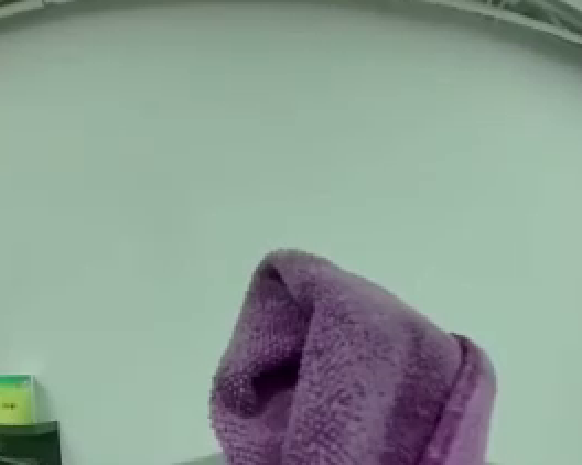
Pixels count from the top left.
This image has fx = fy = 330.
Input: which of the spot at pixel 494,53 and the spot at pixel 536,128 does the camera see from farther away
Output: the spot at pixel 494,53
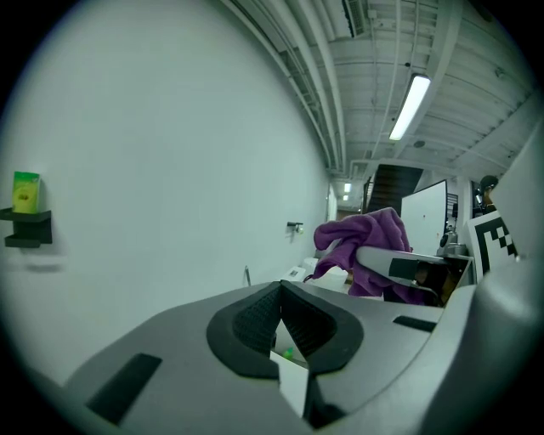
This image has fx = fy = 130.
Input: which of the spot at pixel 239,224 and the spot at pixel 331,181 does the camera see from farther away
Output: the spot at pixel 331,181
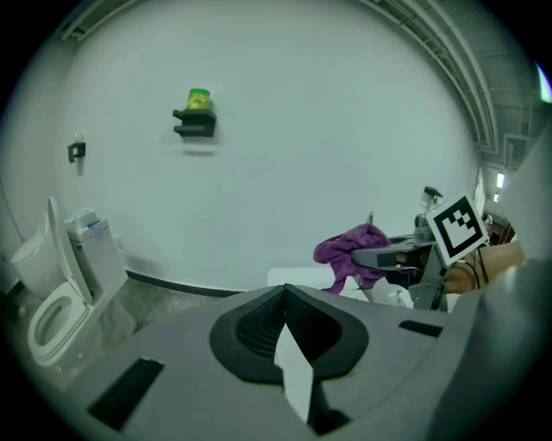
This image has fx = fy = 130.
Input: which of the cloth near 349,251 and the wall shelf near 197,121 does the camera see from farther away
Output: the wall shelf
